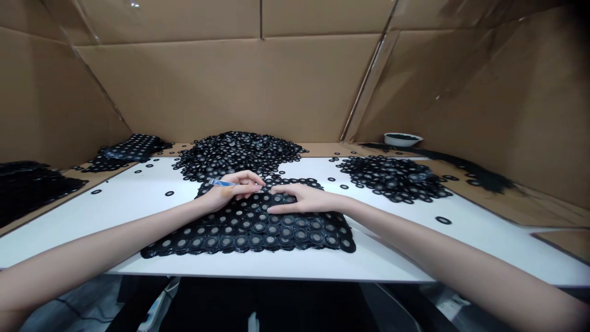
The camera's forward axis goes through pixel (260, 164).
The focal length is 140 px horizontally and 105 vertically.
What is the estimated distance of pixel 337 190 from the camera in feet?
1.14

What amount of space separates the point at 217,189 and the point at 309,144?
495mm

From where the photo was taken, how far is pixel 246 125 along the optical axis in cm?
63.2

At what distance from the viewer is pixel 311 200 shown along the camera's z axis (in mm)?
228

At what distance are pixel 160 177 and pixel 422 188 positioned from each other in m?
0.66

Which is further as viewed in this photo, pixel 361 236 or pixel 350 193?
pixel 350 193

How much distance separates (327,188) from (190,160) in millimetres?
427

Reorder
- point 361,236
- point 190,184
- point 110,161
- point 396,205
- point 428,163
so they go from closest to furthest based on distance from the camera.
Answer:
point 361,236, point 396,205, point 190,184, point 428,163, point 110,161

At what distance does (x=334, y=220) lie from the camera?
0.802 ft

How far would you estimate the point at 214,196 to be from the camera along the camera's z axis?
0.23 meters

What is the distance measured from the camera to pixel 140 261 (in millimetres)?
207

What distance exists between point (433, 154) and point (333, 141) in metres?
0.33

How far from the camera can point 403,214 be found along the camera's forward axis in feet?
0.89

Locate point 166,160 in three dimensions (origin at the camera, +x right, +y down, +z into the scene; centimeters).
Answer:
(-33.4, -1.9, 51.4)

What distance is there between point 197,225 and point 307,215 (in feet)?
0.63

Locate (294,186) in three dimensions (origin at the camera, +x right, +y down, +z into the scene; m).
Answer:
(0.064, 0.052, 0.264)

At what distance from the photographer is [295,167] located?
0.45 meters

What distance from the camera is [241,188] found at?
0.24 metres

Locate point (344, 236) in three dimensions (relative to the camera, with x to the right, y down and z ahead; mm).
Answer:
(131, 148, 224)

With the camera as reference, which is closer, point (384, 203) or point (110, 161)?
point (384, 203)

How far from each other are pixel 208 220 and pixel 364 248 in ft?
0.83

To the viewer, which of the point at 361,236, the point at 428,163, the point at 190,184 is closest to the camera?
the point at 361,236
